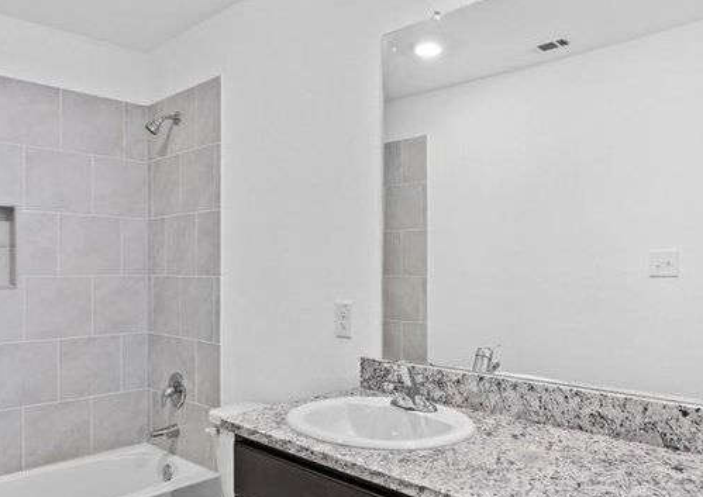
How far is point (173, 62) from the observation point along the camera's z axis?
2913 mm

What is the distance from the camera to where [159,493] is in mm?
2388

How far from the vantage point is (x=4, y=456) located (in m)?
2.56

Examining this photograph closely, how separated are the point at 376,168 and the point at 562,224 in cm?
65

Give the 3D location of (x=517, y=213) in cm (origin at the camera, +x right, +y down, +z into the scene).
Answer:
(44, -9, 155)

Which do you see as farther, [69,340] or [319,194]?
[69,340]

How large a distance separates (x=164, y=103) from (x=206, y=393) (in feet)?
4.73

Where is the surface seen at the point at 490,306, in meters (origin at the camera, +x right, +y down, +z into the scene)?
(0.38, 0.16, 1.60)

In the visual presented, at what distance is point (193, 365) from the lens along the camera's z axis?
8.86 feet

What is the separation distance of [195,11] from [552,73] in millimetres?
1715

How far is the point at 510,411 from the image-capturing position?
1.51m

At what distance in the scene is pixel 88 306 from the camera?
111 inches

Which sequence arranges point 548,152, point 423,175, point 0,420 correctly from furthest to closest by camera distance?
point 0,420
point 423,175
point 548,152

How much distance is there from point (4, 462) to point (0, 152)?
4.38 feet

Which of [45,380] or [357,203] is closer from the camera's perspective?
[357,203]

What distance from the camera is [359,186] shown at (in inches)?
76.4

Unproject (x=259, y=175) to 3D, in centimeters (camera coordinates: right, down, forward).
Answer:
(-36, -29, 235)

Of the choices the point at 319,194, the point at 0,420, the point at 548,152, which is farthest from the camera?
the point at 0,420

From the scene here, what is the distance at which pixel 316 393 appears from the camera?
2076 mm

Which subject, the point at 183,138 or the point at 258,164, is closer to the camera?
the point at 258,164

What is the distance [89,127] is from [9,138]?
0.36 meters

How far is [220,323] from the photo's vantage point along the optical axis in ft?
8.36

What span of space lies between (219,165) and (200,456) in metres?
1.32
